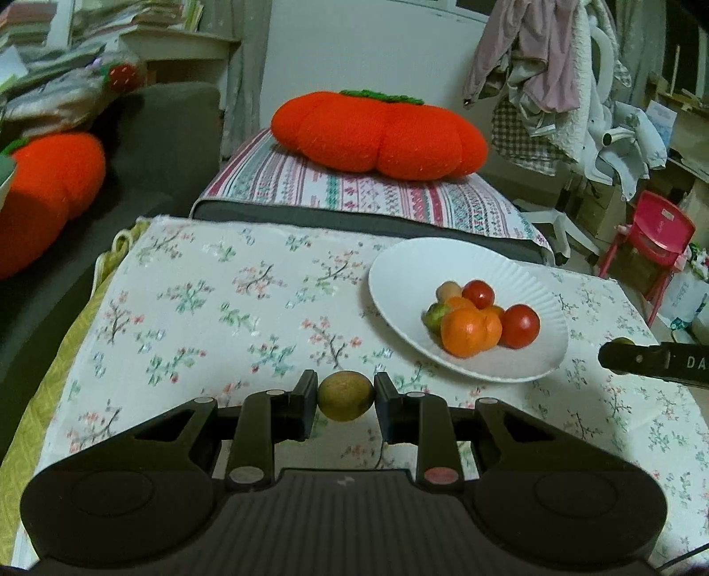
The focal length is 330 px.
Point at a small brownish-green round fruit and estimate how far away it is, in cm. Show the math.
Pixel: (346, 395)
Edges: (346, 370), (346, 422)
Size in pixels = 422 − 370 = 52 px
True size ≈ 2.2 cm
Depth = focal length × true size ÷ size in pixels = 330 × 2.2 ÷ 52 = 14.0 cm
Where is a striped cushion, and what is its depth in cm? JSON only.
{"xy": [355, 195], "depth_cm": 43.6}
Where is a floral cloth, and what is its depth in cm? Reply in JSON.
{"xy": [221, 301], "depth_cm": 30.5}
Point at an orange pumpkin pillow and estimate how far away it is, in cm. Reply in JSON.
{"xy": [377, 133], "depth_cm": 40.1}
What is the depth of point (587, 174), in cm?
92.1
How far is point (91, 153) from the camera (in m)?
0.30
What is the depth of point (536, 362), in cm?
25.5
